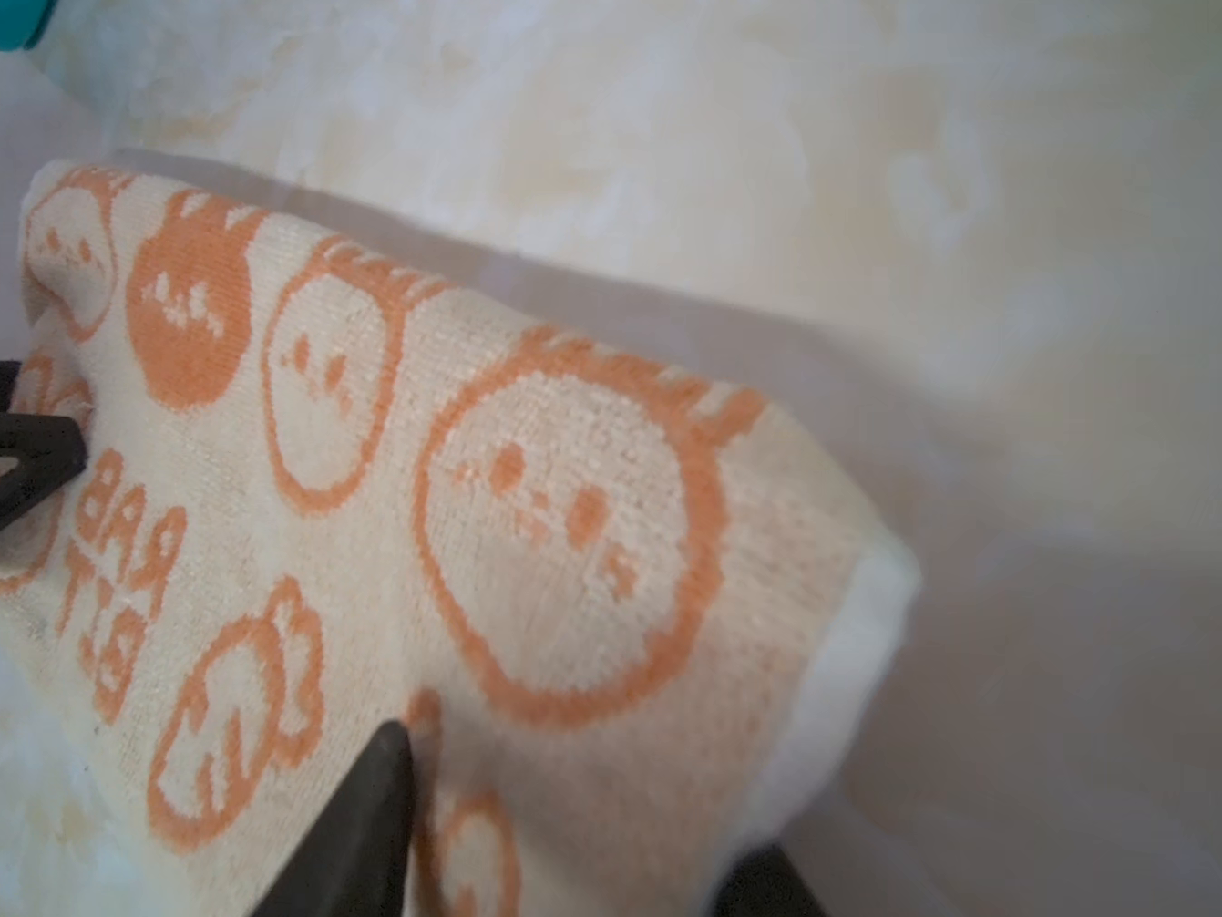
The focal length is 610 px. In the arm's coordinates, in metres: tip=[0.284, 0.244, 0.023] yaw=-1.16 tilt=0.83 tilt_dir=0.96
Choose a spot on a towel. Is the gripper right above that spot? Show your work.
Towel: at (407, 509)
Where the gripper would land: (526, 755)
Gap right in the image ≈ -0.016 m
Gap up in the image ≈ 0.035 m
Image right, in the arm's axes = (cos(yaw), sin(yaw)) = (cos(-1.16), sin(-1.16)) = (0.399, -0.917)
Image up, in the arm's axes = (-sin(yaw), cos(yaw)) = (0.917, 0.399)
Move = gap right × image right + gap up × image up = -0.016 × (0.399, -0.917) + 0.035 × (0.917, 0.399) = (0.026, 0.029) m
New position = tip + move = (0.284, 0.244) + (0.026, 0.029) = (0.310, 0.273) m
Length of the move = √(0.026² + 0.029²) = 0.039 m
Lined up (within 0.02 m)? 0.039 ≥ 0.02, so no
